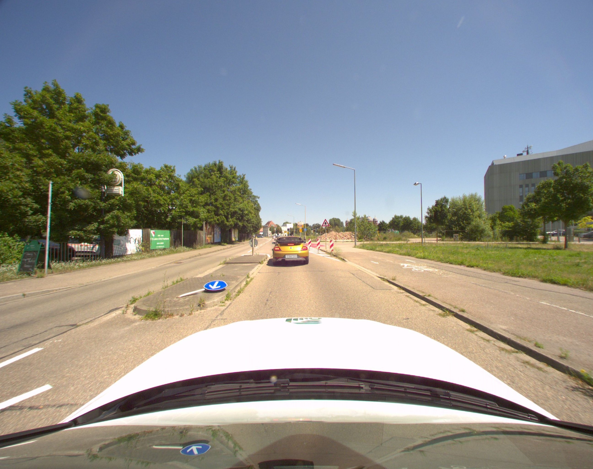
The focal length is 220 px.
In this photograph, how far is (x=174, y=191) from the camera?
21972 millimetres

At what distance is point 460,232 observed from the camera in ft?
134

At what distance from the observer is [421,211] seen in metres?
25.2

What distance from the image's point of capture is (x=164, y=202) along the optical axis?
18.9m

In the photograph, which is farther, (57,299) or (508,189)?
(508,189)

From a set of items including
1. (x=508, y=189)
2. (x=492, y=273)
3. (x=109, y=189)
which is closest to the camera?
(x=492, y=273)

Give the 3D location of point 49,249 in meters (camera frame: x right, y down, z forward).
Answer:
(-9.57, 0.59, 8.48)

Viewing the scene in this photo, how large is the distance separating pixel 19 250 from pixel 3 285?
14.6ft

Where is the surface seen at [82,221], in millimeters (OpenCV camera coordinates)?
(-13556, -740, 13778)

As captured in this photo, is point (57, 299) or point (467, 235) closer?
point (57, 299)

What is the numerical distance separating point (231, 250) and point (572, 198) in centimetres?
2918

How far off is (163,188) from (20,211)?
388 inches

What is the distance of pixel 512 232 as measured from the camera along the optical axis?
3660 cm

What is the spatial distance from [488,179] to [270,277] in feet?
333

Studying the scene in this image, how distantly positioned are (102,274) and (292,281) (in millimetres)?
8469

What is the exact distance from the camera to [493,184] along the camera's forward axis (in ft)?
239

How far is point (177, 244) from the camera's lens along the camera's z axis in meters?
20.9

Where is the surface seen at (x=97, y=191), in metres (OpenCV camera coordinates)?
(-10.52, -2.14, 11.51)

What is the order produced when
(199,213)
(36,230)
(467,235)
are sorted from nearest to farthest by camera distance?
(36,230) → (199,213) → (467,235)

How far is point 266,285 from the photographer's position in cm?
668

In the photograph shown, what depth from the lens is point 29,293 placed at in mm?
6227

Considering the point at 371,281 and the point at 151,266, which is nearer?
the point at 371,281

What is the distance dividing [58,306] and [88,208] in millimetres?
8340
